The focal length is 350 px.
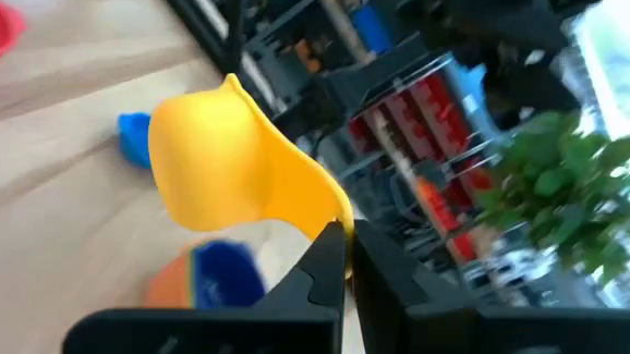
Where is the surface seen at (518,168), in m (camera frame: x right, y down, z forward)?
(0.250, -0.011, 0.438)

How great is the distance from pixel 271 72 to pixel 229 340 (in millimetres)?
3136

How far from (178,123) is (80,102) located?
207 mm

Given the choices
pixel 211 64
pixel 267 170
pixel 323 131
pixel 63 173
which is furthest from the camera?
pixel 323 131

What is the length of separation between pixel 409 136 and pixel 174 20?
11.759 ft

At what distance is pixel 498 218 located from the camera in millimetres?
459

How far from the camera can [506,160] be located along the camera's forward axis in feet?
1.523

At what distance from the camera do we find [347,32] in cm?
263.1

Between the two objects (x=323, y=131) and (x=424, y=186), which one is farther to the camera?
(x=424, y=186)

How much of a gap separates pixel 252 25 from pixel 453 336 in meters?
2.672

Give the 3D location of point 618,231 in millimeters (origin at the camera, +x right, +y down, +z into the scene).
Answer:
(349, 63, 412)

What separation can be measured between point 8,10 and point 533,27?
0.332 metres

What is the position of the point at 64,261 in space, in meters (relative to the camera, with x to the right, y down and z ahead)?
(-0.155, 0.053, 0.214)

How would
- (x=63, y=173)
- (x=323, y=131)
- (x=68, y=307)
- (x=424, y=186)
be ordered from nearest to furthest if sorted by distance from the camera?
(x=68, y=307)
(x=63, y=173)
(x=323, y=131)
(x=424, y=186)

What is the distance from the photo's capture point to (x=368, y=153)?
3622 millimetres

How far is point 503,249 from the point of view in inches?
136.41

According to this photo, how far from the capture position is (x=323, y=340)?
0.118 feet

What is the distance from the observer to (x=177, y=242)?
0.994ft

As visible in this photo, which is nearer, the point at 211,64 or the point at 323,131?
the point at 211,64

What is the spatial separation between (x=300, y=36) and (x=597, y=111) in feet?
10.296

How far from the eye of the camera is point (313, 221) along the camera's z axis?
5.19 inches

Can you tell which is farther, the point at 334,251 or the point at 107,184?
the point at 107,184

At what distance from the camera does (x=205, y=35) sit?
52.9 cm
